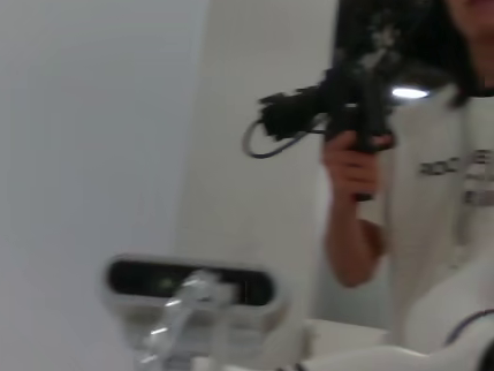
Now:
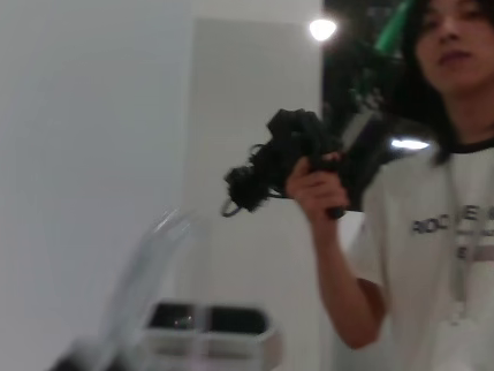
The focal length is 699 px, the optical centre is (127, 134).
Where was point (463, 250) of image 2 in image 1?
[470, 194]
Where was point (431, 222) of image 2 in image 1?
[439, 165]
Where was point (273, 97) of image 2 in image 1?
[285, 34]
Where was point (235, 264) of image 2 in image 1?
[234, 200]
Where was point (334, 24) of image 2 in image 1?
out of view
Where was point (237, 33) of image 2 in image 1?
out of view
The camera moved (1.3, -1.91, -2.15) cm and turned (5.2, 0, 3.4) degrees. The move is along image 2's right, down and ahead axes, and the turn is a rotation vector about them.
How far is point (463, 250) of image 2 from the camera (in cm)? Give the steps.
In image 1: (470, 194)
Lens distortion: small
With the camera's turn undone = (470, 194) rotated by (-5.2, 0, -3.4) degrees = (479, 238)
Shift in x = 479 − 463 = 16 px
Pixels from centre = 479 − 127 = 352 px
Depth = (focal length × move right − pixels from centre × move ahead) / shift = (699 × 1.3 − 352 × (-2.15)) / 16 = (908.7 − (-756.8)) / 16 = 1665.5 / 16 = 104.1 cm
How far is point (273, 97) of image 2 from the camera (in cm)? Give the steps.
In image 1: (285, 34)
Lens distortion: small
With the camera's turn undone = (285, 34) rotated by (-5.2, 0, -3.4) degrees = (279, 89)
Shift in y = 89 − 97 = -8 px, too small to triangulate
Estimated depth ≈ 208.4 cm
